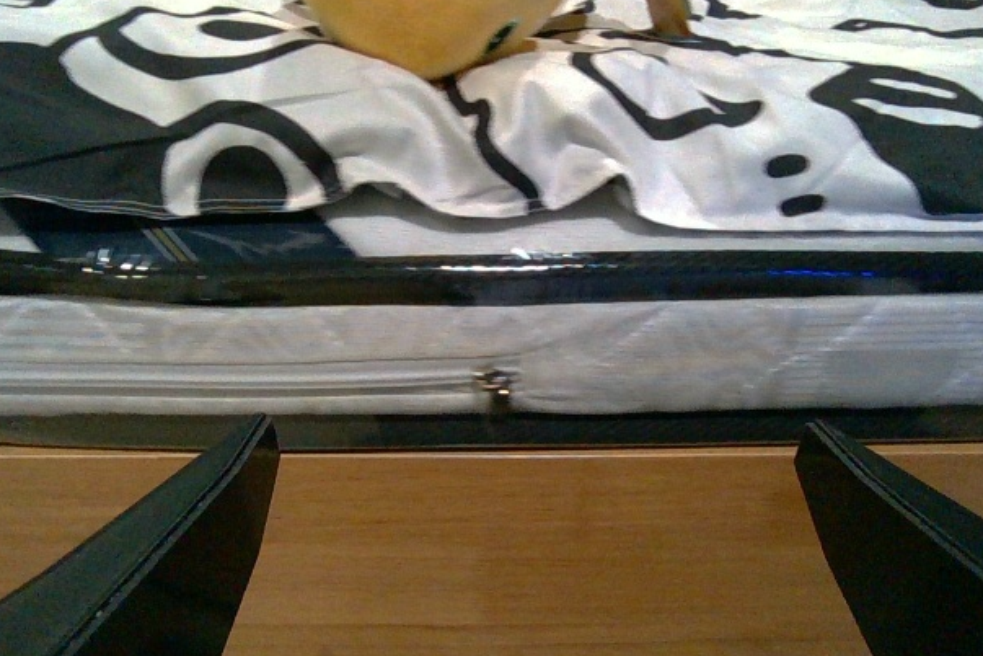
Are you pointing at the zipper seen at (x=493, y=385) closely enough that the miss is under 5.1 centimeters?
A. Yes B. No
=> B
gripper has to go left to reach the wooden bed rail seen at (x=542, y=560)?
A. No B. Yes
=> A
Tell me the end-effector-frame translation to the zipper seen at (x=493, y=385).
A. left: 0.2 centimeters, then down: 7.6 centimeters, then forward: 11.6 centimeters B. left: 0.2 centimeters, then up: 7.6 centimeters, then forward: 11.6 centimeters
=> A
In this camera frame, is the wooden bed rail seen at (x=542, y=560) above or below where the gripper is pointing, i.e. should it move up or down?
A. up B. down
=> B
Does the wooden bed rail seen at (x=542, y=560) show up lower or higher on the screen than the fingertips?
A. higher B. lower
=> B
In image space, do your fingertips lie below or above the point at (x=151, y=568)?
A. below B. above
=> B
